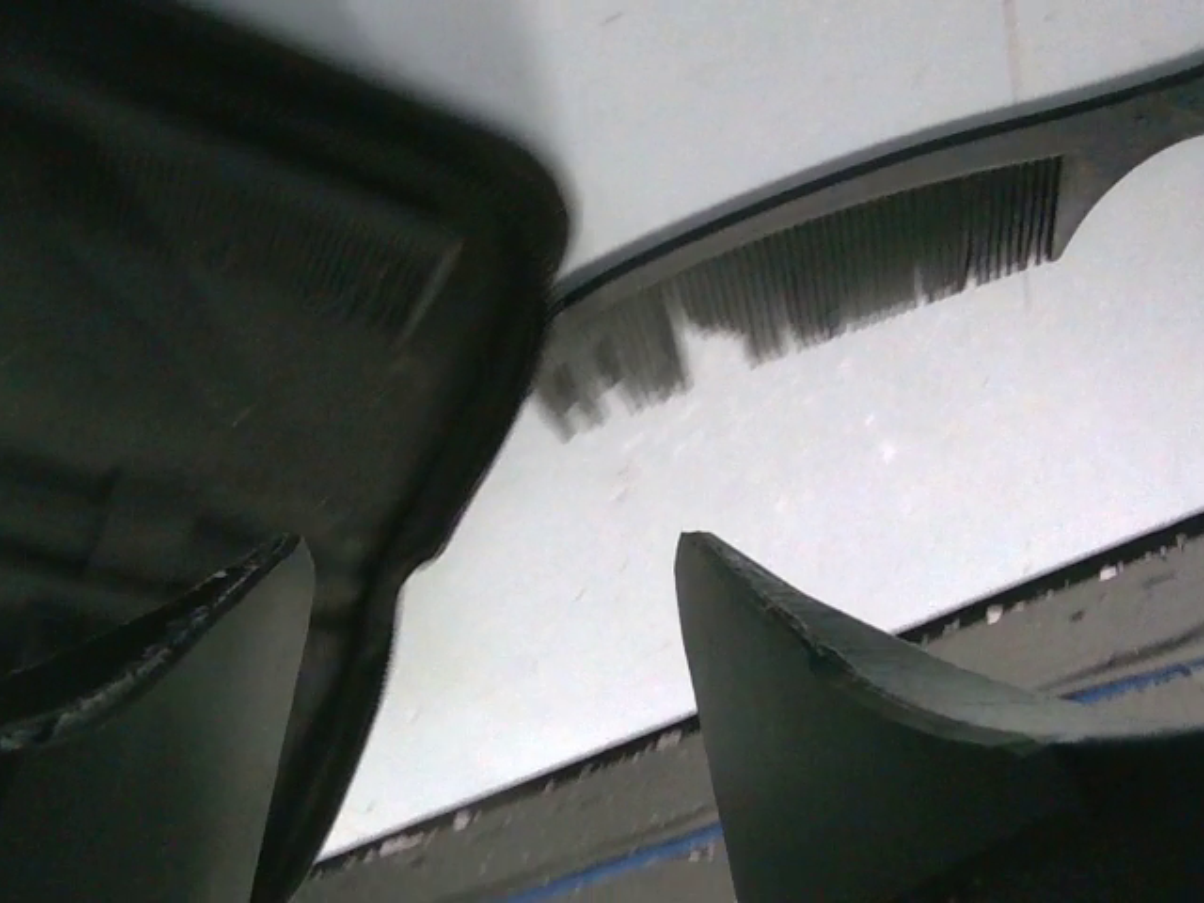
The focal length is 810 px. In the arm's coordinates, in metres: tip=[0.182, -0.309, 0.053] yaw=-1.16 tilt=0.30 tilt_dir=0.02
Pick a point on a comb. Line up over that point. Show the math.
Comb: pixel (928, 217)
Going straight down, the gripper lands at: (477, 474)
Offset right in the image: about 0.093 m
Offset up in the image: about 0.048 m
Image right, in the arm's axes = (cos(yaw), sin(yaw)) = (cos(-1.16), sin(-1.16)) = (0.399, -0.917)
Image up, in the arm's axes = (-sin(yaw), cos(yaw)) = (0.917, 0.399)
Move = offset right * image right + offset up * image up = 0.093 * (0.399, -0.917) + 0.048 * (0.917, 0.399) = (0.081, -0.066) m
Target = tip + move = (0.182, -0.309) + (0.081, -0.066) = (0.263, -0.375) m
Distance to move = sqrt(0.081^2 + (-0.066)^2) = 0.104 m
Lined up to begin with (within 0.02 m)? 0.104 >= 0.02, so no
